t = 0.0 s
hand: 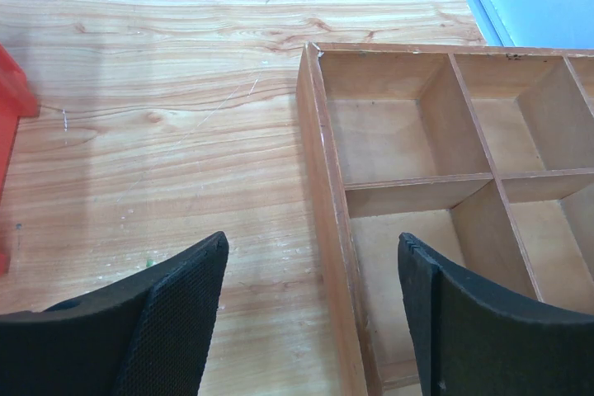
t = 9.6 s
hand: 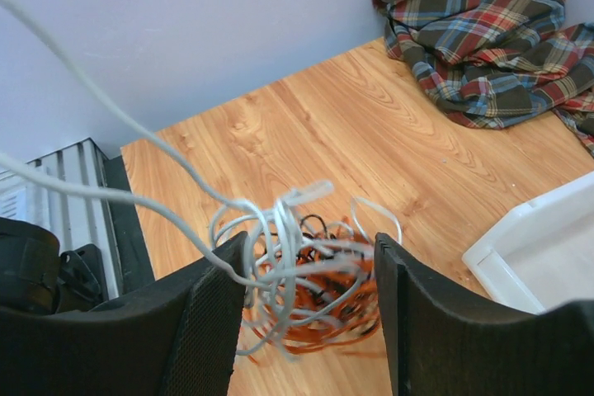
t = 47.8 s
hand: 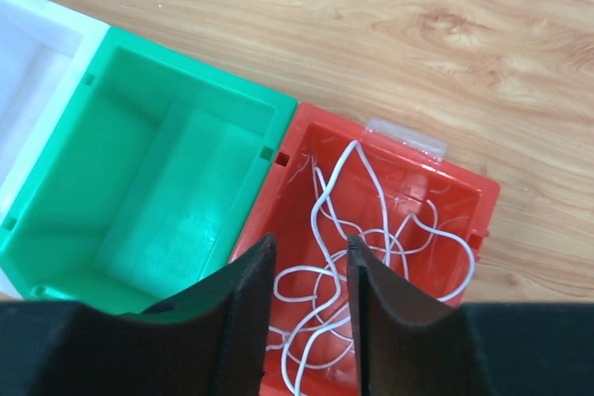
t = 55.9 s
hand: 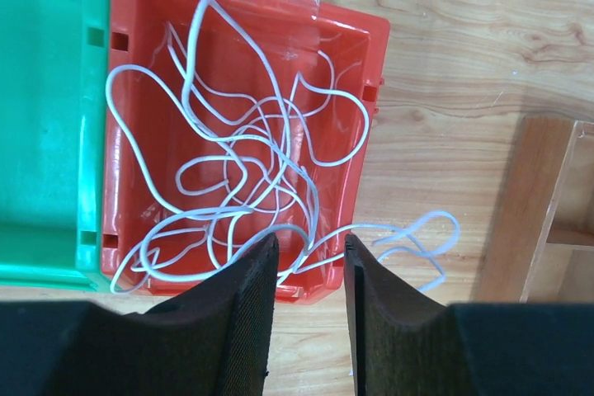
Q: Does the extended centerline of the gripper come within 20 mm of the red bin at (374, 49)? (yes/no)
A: No
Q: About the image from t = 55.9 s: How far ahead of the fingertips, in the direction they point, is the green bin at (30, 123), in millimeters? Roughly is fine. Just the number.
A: 90
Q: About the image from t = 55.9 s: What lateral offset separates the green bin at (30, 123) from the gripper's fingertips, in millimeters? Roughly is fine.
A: left by 175
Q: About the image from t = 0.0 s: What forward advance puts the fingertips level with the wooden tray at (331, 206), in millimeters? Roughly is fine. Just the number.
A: 20
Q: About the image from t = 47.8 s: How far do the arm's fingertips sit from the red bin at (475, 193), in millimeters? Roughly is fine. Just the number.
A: 99
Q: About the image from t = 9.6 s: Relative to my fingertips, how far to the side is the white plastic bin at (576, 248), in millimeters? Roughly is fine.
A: right by 250
